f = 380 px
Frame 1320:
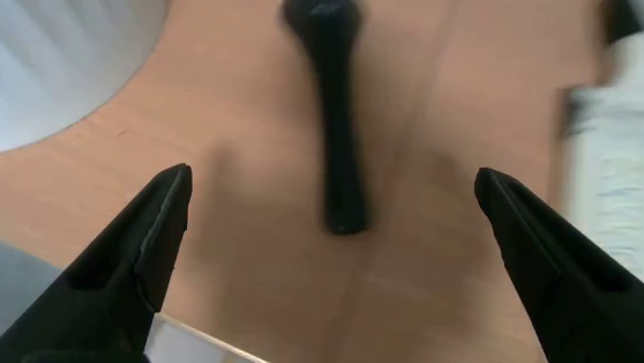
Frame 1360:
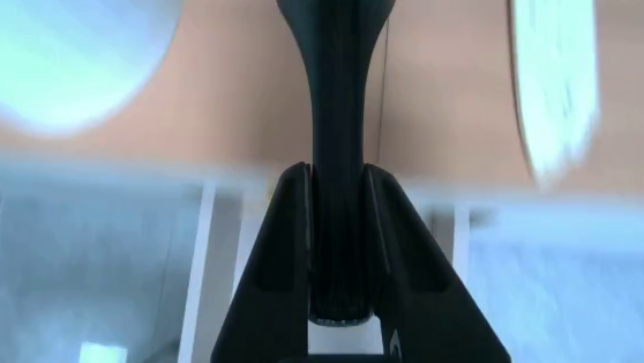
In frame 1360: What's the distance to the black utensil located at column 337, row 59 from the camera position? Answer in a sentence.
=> Along the camera's viewing axis, the black utensil located at column 337, row 59 is 13.6 cm out.
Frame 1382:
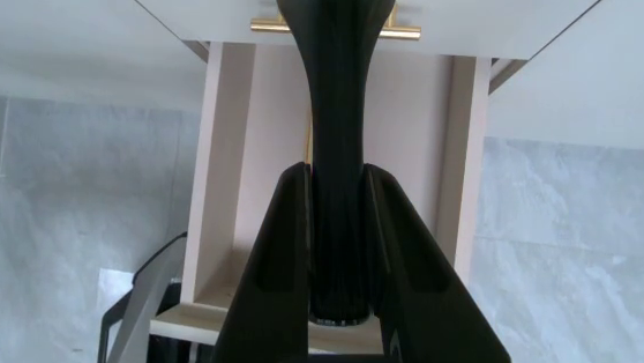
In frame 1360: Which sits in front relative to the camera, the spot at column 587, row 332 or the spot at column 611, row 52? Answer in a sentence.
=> In the depth comparison of the spot at column 587, row 332 and the spot at column 611, row 52, the closer one is the spot at column 611, row 52.
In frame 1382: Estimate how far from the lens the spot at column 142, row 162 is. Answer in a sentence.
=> Seen from the camera, the spot at column 142, row 162 lies at a depth of 104.0 cm.
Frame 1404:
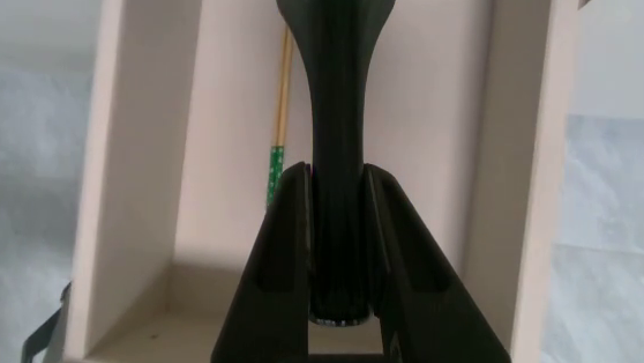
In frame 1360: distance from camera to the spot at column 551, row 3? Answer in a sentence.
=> The spot at column 551, row 3 has a depth from the camera of 25.2 cm.
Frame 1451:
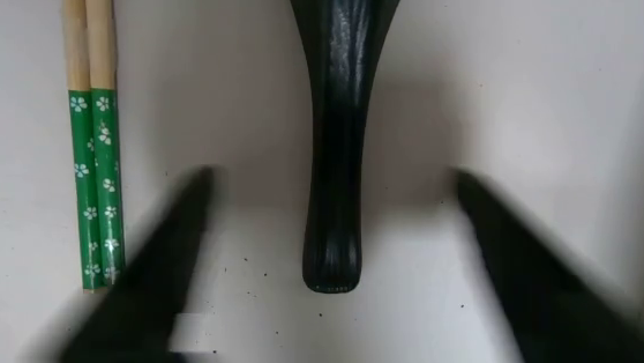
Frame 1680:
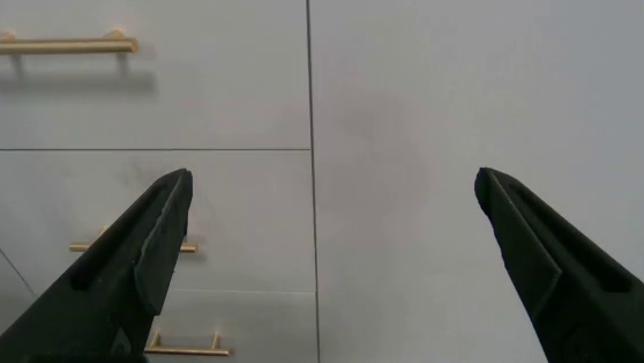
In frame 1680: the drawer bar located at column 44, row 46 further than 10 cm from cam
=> yes
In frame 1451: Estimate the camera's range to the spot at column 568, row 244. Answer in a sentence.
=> In camera coordinates, the spot at column 568, row 244 has a depth of 16.1 cm.
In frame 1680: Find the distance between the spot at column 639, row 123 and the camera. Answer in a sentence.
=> The estimated depth of the spot at column 639, row 123 from the camera is 33.2 cm.
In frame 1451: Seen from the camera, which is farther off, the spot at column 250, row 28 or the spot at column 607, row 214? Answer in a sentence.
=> Of the spot at column 250, row 28 and the spot at column 607, row 214, the one with the larger depth is the spot at column 607, row 214.
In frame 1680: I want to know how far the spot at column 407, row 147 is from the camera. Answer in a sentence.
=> Measured from the camera, the spot at column 407, row 147 is 34.1 cm away.
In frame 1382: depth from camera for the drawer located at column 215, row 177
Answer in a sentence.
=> From where the picture was taken, the drawer located at column 215, row 177 is about 51.9 cm away.
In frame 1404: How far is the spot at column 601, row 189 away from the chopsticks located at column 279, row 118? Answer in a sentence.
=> Measured point to point, the spot at column 601, row 189 and the chopsticks located at column 279, row 118 are 58.7 cm apart.
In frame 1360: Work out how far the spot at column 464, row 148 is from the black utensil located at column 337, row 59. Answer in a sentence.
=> The spot at column 464, row 148 and the black utensil located at column 337, row 59 are 13.0 cm apart.
